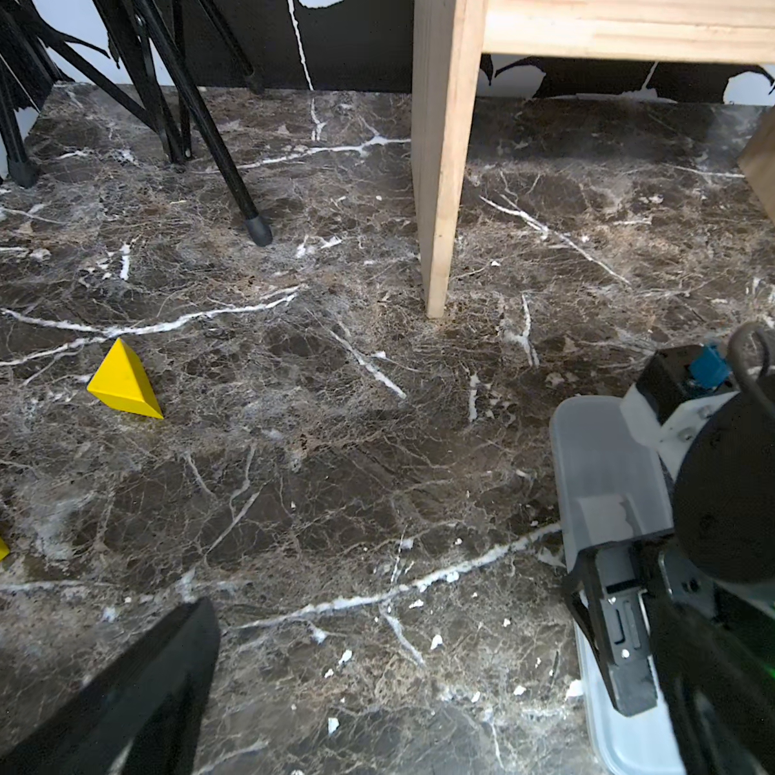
To be in line with the yellow triangular block at [117, 385], the fingertips should slide 217 mm left.
Along the tool axis, the yellow triangular block at [117, 385] sits beyond the tool tip by 197 mm.
